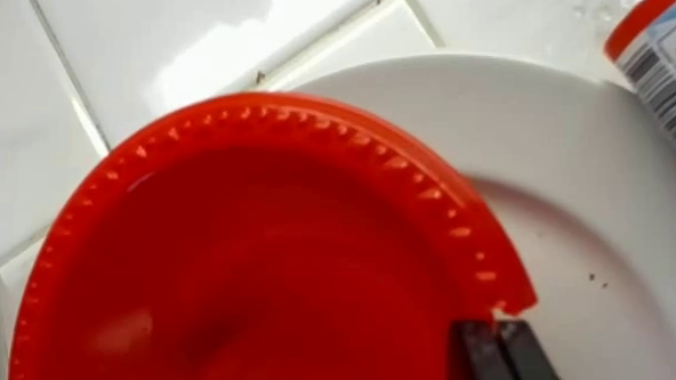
Does pixel [444, 263] sit beyond the 30 cm mark from the camera? Format: JSON
Answer:
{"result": false}
Pixel [650, 167] vs pixel [400, 265]: is the first one farther from the camera? Format: JSON
Answer:
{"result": true}
Pixel [241, 115] or pixel [633, 156], farther from camera? Format: JSON
Answer:
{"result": "pixel [633, 156]"}
Along the viewing direction, how far away is pixel [217, 201]? In cm, please. Format: JSON
Answer:
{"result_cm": 20.0}
Estimate how far from the lens pixel [330, 288] is. In cm, please. Format: JSON
Answer:
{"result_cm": 20.3}
